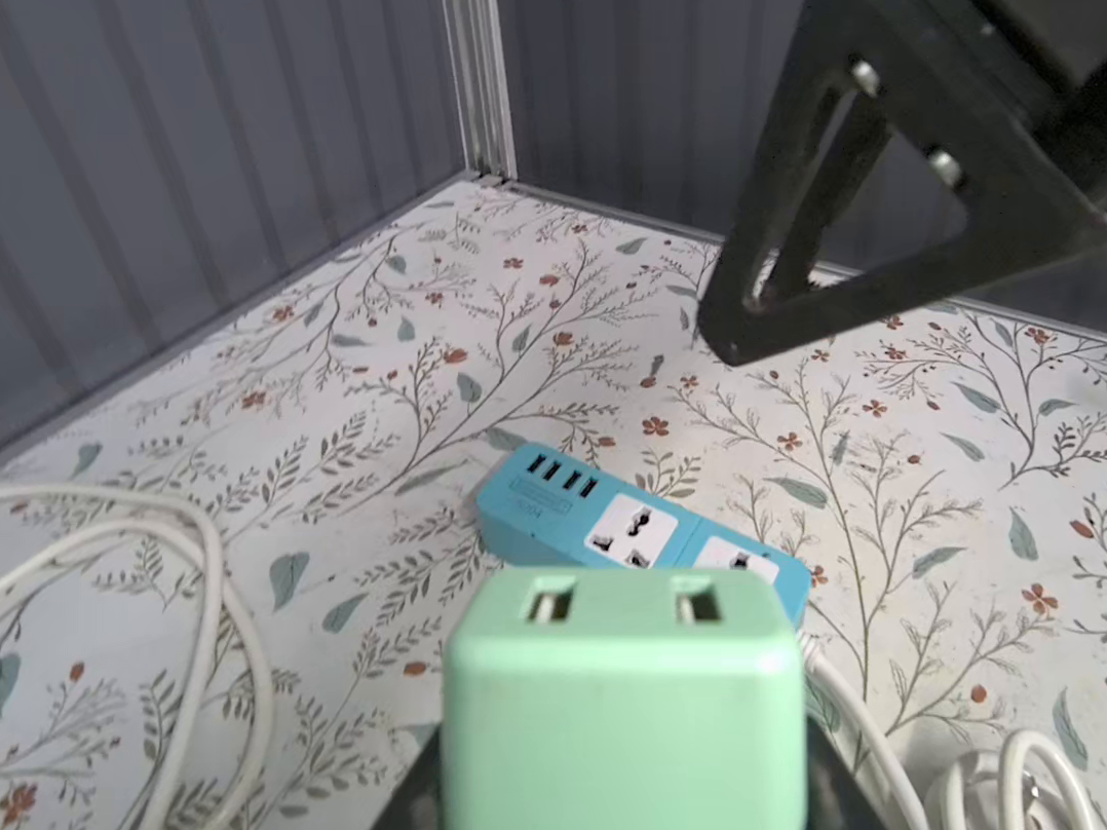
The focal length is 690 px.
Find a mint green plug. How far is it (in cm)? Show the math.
Location: (625, 700)
Edges: (442, 772), (806, 772)
Size in pixels = 806 - 442 = 364 px
True size ≈ 3.7 cm
Depth = focal length * true size / size in pixels = 690 * 3.7 / 364 = 7.0 cm
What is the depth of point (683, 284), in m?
0.533
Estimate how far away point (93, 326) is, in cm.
46.9
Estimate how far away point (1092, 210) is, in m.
0.116
